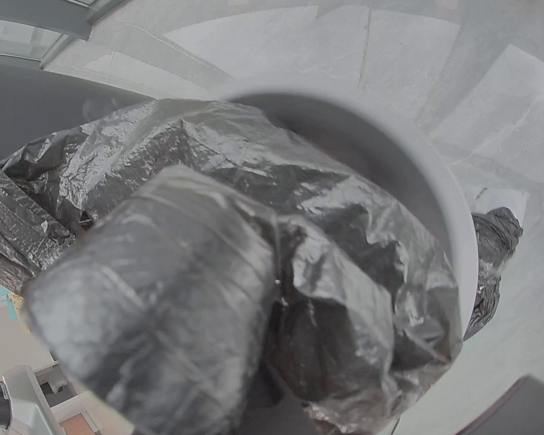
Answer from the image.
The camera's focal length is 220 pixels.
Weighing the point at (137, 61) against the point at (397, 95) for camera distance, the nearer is the point at (397, 95).
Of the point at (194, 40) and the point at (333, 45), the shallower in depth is the point at (333, 45).
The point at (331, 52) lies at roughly 27 centimetres from the camera.
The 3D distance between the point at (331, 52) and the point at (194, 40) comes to 30 centimetres.
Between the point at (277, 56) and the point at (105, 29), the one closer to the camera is the point at (277, 56).
